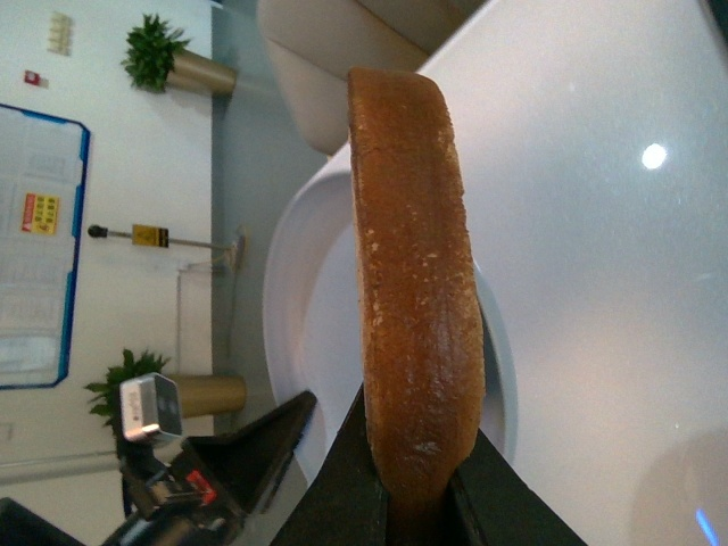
Pick the farther one: pixel x=441, y=129 or pixel x=314, y=206. Answer in a sentence. Comparing pixel x=441, y=129 with pixel x=314, y=206, the object at greater depth is pixel x=314, y=206.
Pick the farther one: the bread at pixel x=415, y=250 or the plate at pixel x=298, y=307. Answer in a sentence. Comparing the bread at pixel x=415, y=250 with the plate at pixel x=298, y=307, the object at greater depth is the plate.
Pick the farther one: pixel x=342, y=333 or pixel x=461, y=307. Answer in a sentence. Comparing pixel x=342, y=333 with pixel x=461, y=307, the object at greater depth is pixel x=342, y=333.
Pick the farther one: pixel x=494, y=59 or pixel x=149, y=516. Answer in a sentence. Comparing pixel x=494, y=59 with pixel x=149, y=516, the object at greater depth is pixel x=494, y=59.
Depth estimate for pixel x=562, y=102, please. Measure in centimeters. Answer in a sentence. Pixel x=562, y=102 lies at roughly 46.1 cm from the camera.
How far off is the bread at pixel x=415, y=250 from pixel x=461, y=307, in centimeters? Answer in a sentence. Pixel x=461, y=307 and the bread at pixel x=415, y=250 sit about 1.1 cm from each other.
